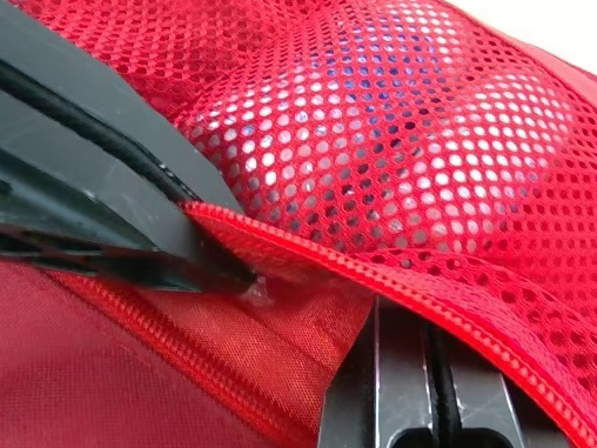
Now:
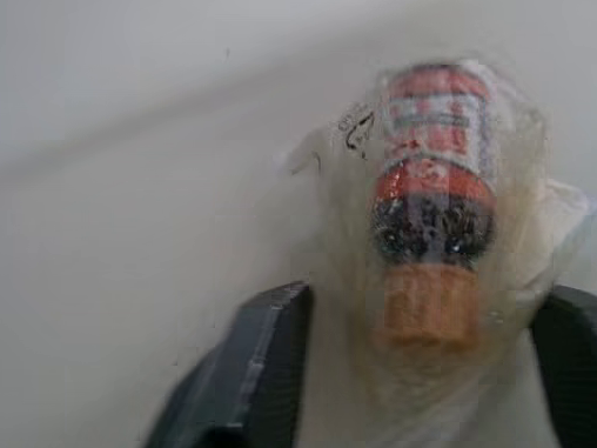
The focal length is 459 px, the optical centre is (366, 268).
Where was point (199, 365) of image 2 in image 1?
on the gripper
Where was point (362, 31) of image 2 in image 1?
out of view
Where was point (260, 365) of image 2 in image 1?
on the gripper
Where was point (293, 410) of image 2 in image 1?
on the gripper
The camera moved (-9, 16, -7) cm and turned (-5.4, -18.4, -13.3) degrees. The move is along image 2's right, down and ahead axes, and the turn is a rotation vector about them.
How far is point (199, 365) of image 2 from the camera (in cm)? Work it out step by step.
Match in image 1: it moves with the camera, so can't triangulate
Estimated depth ≈ 7.1 cm
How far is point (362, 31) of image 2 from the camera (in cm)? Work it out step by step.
Match in image 1: out of view, so can't triangulate
Estimated depth ≈ 13.5 cm
